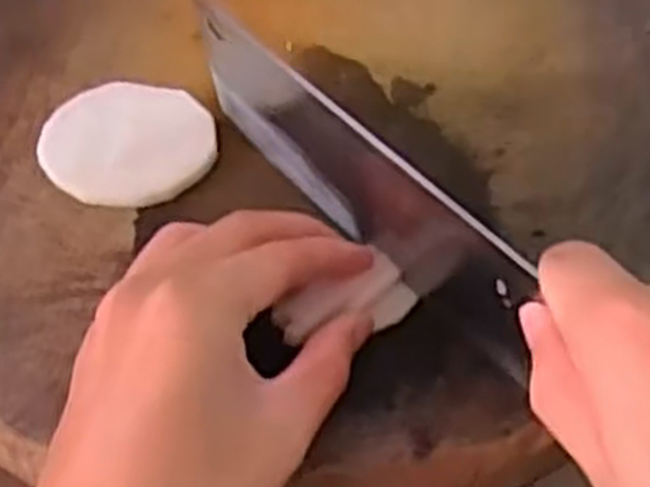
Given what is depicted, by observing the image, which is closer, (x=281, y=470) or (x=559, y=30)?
(x=281, y=470)

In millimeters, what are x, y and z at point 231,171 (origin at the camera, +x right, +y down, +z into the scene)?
(-37, -29, 421)

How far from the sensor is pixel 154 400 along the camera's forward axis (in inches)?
11.65

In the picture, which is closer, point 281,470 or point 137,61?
point 281,470

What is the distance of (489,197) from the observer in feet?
1.340

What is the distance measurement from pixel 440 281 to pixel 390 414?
0.053 meters

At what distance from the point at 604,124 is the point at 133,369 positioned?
0.737 ft

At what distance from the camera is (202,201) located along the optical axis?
0.414m

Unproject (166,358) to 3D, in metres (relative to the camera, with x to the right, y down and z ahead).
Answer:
(-0.045, 0.032, 0.299)

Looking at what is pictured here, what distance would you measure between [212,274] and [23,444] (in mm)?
102

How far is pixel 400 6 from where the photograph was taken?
469 mm

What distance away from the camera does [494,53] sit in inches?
17.80

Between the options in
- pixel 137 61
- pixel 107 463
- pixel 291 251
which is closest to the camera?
pixel 107 463

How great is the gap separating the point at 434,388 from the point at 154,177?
13.6 centimetres

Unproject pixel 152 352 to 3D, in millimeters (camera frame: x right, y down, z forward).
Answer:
(-49, 31, 300)

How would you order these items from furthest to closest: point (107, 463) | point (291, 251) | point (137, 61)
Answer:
point (137, 61)
point (291, 251)
point (107, 463)

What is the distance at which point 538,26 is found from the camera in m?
0.460

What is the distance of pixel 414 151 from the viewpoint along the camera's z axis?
0.419 m

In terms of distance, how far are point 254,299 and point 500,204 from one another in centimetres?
12.8

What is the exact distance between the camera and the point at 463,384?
365 mm

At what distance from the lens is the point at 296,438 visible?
318 mm

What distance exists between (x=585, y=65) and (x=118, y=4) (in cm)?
20.6

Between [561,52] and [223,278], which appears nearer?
[223,278]
